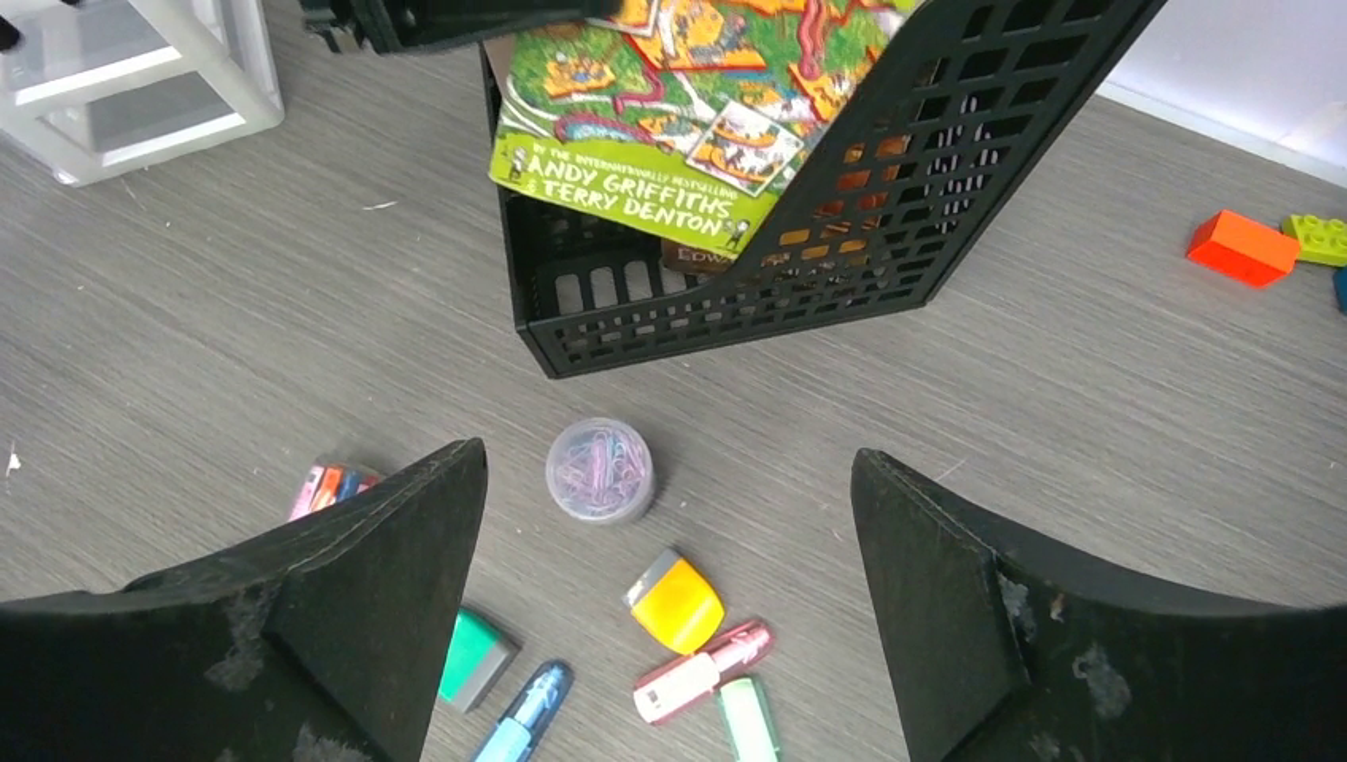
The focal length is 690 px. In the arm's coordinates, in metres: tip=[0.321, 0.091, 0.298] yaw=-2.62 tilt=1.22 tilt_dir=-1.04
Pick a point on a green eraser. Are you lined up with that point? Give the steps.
Green eraser: pixel (478, 658)
Going straight down, the gripper lands at: (687, 565)
Gap right in the picture ≈ -0.118 m
Gap up in the picture ≈ -0.052 m
Picture right, in the arm's axes = (cos(yaw), sin(yaw)) = (cos(-2.62), sin(-2.62)) = (-0.867, -0.498)
Picture up, in the arm's axes = (-sin(yaw), cos(yaw)) = (0.498, -0.867)
Move = gap right · picture right + gap up · picture up = -0.118 · (-0.867, -0.498) + (-0.052) · (0.498, -0.867) = (0.076, 0.104) m
Goal = tip + move = (0.321, 0.091) + (0.076, 0.104) = (0.397, 0.195) m
Length of the move = √(0.076² + 0.104²) = 0.129 m
Lined up (within 0.02 m)? 0.129 ≥ 0.02, so no
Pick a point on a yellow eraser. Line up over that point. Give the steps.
Yellow eraser: pixel (671, 599)
Going straight down, the gripper lands at: (687, 565)
Gap right in the picture ≈ -0.009 m
Gap up in the picture ≈ -0.019 m
Picture right, in the arm's axes = (cos(yaw), sin(yaw)) = (cos(-2.62), sin(-2.62)) = (-0.867, -0.498)
Picture up, in the arm's axes = (-sin(yaw), cos(yaw)) = (0.498, -0.867)
Move = gap right · picture right + gap up · picture up = -0.009 · (-0.867, -0.498) + (-0.019) · (0.498, -0.867) = (-0.002, 0.021) m
Goal = tip + move = (0.321, 0.091) + (-0.002, 0.021) = (0.319, 0.112) m
Length of the move = √((-0.002)² + 0.021²) = 0.021 m
Lined up already (within 0.02 m)? 0.021 ≥ 0.02, so no
